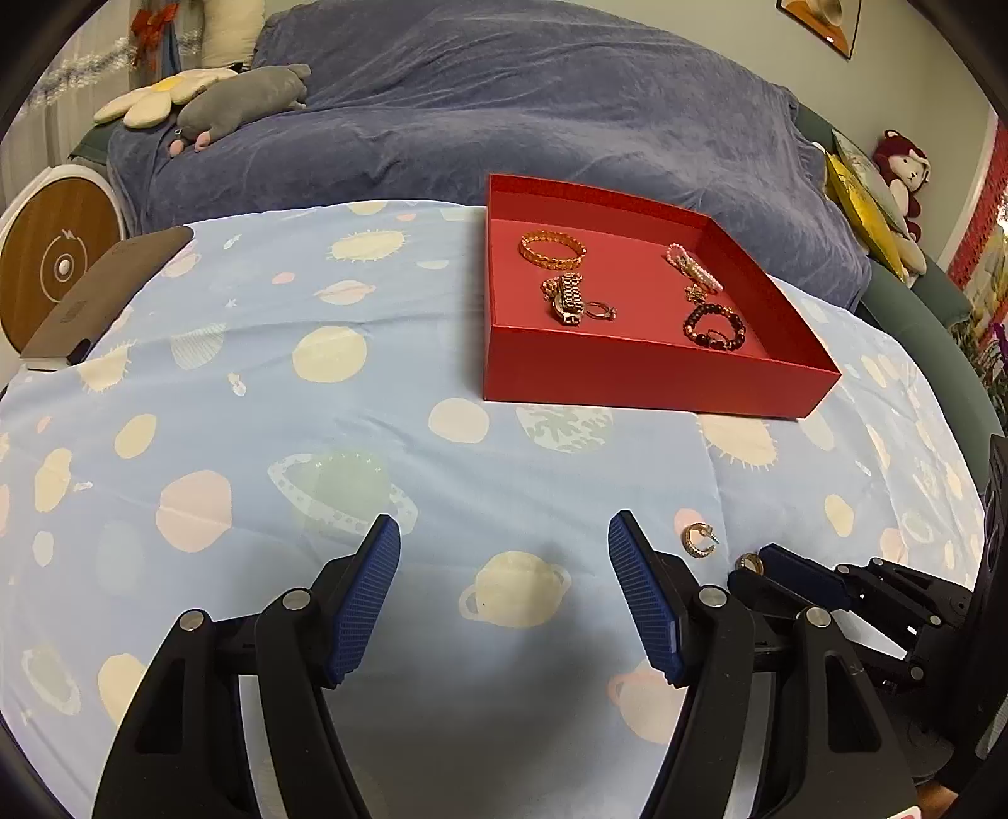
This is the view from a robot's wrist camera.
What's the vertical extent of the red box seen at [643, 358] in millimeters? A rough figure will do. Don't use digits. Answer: Fifty millimetres
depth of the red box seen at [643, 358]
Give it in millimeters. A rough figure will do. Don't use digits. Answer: One hundred eighty millimetres
